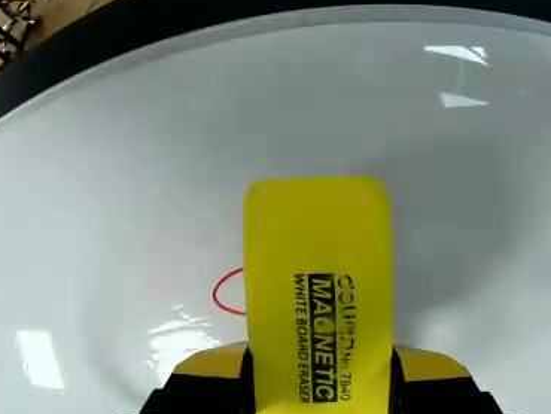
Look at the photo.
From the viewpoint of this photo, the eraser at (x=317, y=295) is 90 mm away.
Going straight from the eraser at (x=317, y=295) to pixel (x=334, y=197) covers 30 mm.
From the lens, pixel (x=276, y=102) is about 166 mm away.
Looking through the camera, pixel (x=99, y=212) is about 173 mm away.
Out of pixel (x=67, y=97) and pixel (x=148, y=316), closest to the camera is pixel (x=148, y=316).
